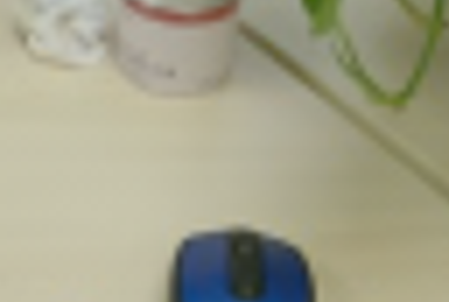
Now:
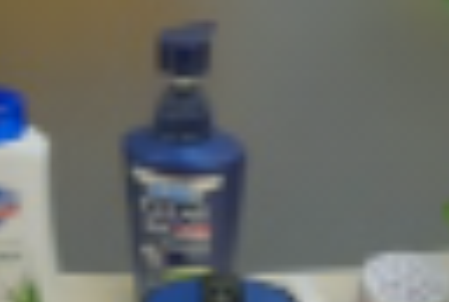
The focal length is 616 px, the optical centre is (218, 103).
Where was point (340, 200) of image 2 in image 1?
out of view
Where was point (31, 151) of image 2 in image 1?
out of view
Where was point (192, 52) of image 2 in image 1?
out of view
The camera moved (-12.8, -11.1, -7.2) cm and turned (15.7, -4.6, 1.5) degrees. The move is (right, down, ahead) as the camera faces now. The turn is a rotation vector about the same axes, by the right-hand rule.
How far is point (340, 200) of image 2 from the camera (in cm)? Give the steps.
In image 1: out of view, so can't triangulate
Depth ≈ 62.8 cm
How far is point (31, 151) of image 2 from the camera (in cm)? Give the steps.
In image 1: out of view, so can't triangulate
Depth ≈ 36.1 cm
